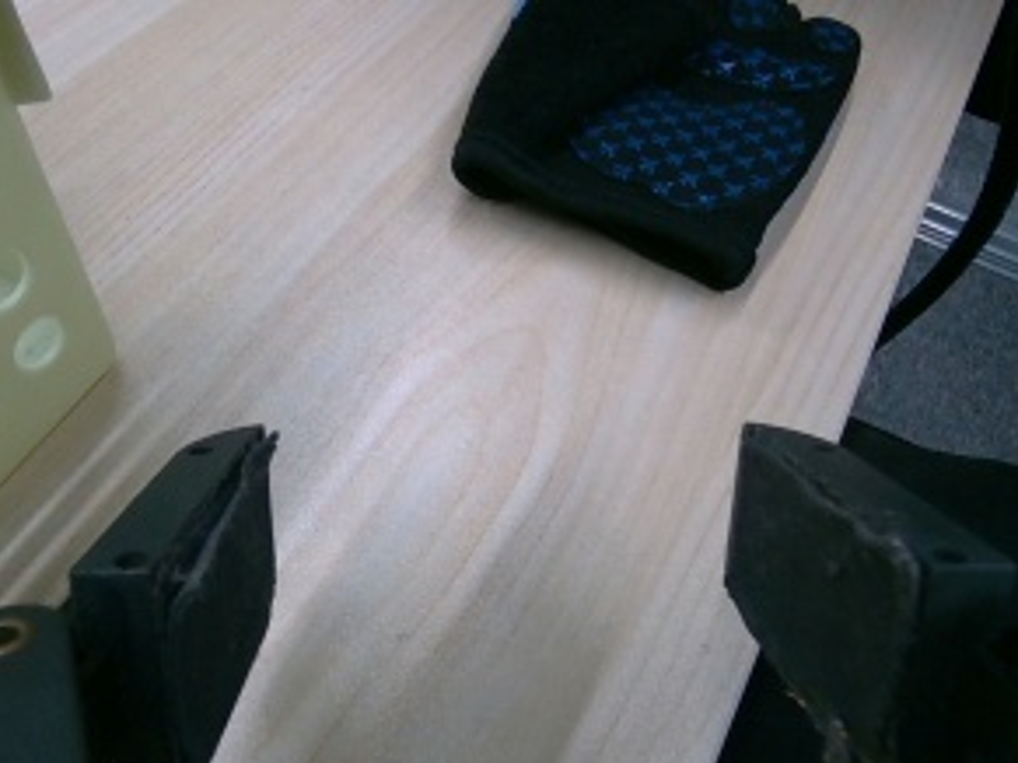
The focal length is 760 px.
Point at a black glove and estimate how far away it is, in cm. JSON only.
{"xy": [659, 103], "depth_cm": 18.0}
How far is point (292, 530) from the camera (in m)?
0.130
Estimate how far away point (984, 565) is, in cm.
6.3
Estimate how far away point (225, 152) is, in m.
0.174
